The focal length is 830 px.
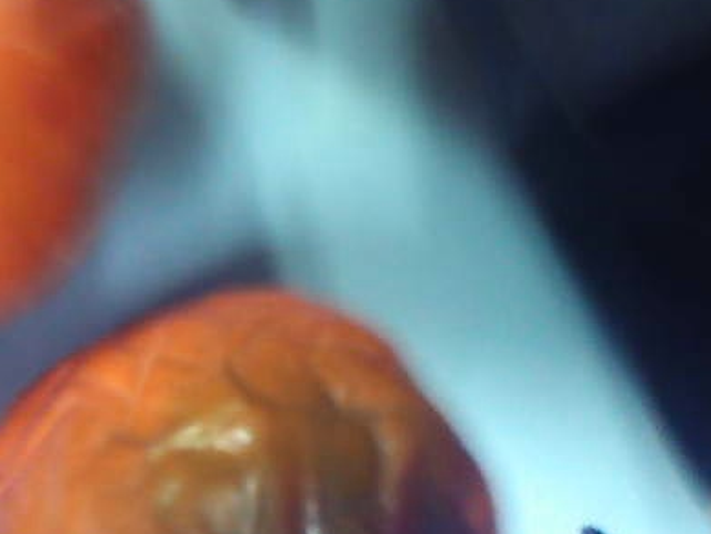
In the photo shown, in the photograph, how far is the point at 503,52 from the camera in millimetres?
176

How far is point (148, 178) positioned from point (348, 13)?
53 mm

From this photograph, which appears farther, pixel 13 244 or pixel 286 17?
pixel 286 17

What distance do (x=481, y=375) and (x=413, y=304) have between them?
0.075ft

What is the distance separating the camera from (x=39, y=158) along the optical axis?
8.8cm

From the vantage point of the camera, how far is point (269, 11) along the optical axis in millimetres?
159

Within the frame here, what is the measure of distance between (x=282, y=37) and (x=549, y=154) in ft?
0.210

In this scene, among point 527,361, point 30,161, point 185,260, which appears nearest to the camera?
point 30,161

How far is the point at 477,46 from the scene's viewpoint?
0.177 m

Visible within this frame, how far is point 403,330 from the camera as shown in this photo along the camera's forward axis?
0.569 ft

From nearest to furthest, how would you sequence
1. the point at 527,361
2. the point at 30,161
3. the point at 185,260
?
1. the point at 30,161
2. the point at 185,260
3. the point at 527,361

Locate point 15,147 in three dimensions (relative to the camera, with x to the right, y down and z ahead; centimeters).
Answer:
(-3.5, -1.2, 8.5)

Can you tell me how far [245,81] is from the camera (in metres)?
0.158

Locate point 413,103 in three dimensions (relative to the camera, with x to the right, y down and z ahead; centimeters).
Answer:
(1.2, -3.4, 17.2)

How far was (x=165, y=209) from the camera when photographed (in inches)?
6.02

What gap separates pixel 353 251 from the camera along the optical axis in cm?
16.8

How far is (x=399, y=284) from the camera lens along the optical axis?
0.567 ft

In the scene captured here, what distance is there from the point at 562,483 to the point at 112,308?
0.352ft

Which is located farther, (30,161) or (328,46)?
(328,46)

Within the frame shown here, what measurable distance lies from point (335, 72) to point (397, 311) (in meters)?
0.051

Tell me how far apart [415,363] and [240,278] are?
4.2 cm

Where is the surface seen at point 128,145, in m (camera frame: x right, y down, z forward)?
(-0.041, -0.022, 0.150)

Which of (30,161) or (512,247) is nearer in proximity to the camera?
(30,161)
